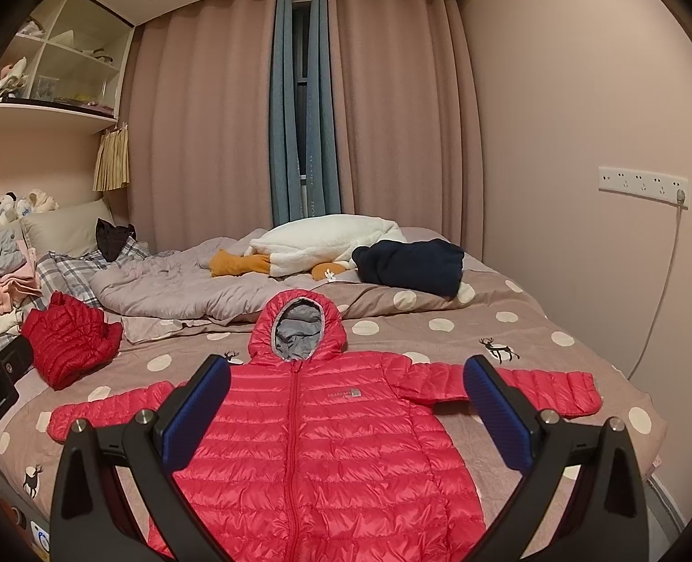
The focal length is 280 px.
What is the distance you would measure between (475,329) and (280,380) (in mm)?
452

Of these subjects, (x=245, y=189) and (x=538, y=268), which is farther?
(x=245, y=189)

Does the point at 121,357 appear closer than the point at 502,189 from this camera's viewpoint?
Yes

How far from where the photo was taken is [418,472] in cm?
25.8

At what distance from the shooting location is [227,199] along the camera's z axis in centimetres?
138.3

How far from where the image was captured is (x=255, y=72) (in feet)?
3.752

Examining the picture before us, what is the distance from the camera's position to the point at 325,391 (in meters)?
0.430

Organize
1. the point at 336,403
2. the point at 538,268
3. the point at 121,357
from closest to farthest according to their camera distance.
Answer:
the point at 336,403
the point at 121,357
the point at 538,268

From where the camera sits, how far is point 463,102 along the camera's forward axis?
123.5cm

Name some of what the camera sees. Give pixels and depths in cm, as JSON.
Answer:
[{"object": "pink hooded puffer jacket", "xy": [322, 439], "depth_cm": 32.6}]

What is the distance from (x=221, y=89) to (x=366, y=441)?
1703 millimetres

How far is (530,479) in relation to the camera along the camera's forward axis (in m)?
0.044

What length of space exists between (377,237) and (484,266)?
0.394 meters

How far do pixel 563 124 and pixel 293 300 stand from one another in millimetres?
1161

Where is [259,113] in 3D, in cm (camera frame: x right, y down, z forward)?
(-46.3, -88.3, 122.3)

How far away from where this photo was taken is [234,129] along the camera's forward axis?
4.118ft

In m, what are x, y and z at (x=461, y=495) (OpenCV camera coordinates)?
(0.125, 0.236, 0.216)

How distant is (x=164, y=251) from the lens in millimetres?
1328
